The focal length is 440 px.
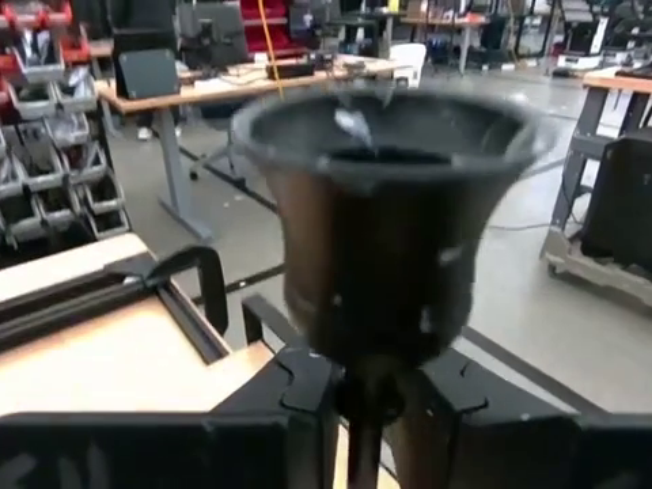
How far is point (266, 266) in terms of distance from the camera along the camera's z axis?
2.129 metres

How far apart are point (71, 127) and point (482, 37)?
19.691 feet

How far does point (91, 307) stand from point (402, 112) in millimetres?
513

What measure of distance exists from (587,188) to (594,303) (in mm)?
636

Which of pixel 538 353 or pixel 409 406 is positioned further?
pixel 538 353

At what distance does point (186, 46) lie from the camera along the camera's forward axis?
8.282 feet

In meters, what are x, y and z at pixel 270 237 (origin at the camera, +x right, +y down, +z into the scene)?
(-0.302, -0.040, 2.394)

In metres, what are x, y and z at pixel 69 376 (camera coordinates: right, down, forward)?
(-0.258, 0.133, 0.430)

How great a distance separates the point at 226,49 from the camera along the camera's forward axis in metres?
2.699

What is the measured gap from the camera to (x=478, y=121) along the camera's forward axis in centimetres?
8.2

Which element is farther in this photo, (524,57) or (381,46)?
(524,57)

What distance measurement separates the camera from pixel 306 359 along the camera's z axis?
2.95 inches

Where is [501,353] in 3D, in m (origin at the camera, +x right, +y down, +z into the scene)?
(0.649, 0.404, 1.634)

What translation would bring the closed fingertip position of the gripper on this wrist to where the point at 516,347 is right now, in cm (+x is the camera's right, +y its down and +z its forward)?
(70.8, 36.6, 155.2)

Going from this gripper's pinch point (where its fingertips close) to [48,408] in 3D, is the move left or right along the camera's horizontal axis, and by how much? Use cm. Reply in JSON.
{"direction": "left", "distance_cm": 26.5}

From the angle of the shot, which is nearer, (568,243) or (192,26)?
(568,243)

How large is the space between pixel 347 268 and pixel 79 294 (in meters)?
0.559

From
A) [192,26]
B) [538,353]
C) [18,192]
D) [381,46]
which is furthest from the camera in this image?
[381,46]

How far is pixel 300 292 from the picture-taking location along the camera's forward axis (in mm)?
72

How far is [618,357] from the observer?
63.35 inches

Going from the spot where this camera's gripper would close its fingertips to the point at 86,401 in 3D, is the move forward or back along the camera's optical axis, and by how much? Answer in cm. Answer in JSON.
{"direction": "forward", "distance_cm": 29.4}

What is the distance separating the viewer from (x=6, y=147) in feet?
5.689

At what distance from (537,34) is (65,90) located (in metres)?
6.325

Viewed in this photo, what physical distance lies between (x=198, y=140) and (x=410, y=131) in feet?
12.331

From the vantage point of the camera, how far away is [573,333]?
68.01 inches

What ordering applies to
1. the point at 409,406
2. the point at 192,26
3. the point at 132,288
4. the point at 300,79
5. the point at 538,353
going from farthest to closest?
the point at 192,26 → the point at 300,79 → the point at 538,353 → the point at 132,288 → the point at 409,406

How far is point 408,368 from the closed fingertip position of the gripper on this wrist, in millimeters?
37
